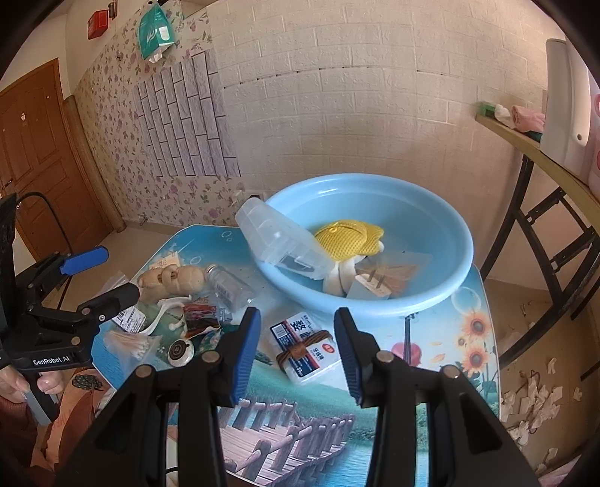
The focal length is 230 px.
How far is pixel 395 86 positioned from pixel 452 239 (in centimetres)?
55.8

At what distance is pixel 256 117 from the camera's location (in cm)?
73.1

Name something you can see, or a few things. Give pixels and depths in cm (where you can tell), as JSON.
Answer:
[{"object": "label packet", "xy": [305, 346], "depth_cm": 20.3}, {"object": "clear box", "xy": [277, 239]}, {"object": "blue basin", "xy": [442, 296], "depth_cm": 15.3}]

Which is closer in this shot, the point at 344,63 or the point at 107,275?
the point at 344,63

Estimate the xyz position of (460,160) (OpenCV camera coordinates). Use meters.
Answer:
(0.520, -0.295, 0.559)

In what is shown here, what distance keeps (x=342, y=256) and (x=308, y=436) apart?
20.2 cm

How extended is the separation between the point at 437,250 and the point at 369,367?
0.757ft

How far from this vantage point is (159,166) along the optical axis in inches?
42.71

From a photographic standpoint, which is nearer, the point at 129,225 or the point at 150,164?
the point at 150,164

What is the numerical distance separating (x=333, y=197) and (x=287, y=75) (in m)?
0.56

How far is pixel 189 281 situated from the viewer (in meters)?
0.29

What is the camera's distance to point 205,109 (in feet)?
2.51

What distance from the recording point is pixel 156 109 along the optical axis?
823mm

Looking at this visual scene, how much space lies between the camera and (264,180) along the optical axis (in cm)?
91.4

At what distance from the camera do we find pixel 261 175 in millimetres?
904

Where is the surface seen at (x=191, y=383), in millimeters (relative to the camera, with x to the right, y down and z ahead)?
(-34, 42, 59)

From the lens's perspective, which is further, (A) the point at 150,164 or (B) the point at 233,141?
(A) the point at 150,164

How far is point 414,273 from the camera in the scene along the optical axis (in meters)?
0.23
